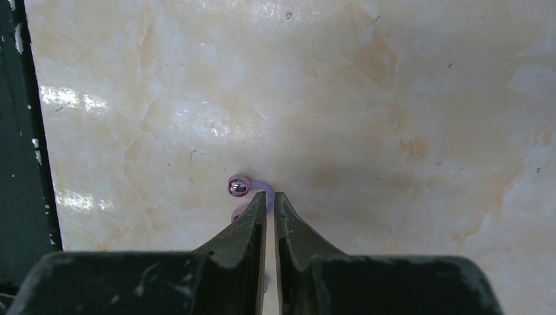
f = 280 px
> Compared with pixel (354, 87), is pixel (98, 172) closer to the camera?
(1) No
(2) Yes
1
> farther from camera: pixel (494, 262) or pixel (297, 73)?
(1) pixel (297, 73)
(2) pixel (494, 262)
2
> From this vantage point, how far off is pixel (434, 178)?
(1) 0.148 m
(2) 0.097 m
1
